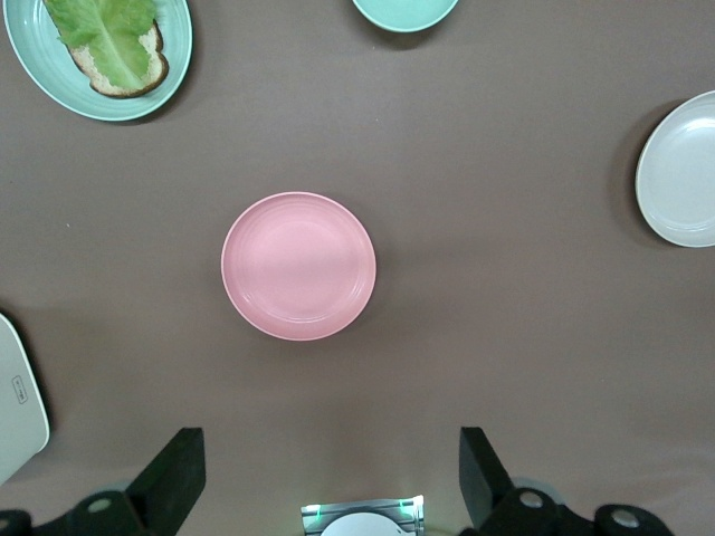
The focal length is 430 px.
the pink plate at [298, 267] width across: 7.8 in.
the beige plate at [682, 168] depth from viewpoint: 22.1 in.
the pink plate at [298, 267] depth estimate: 23.0 in.
the pink plate at [298, 267]–the beige plate at [682, 168] distance: 20.5 in.
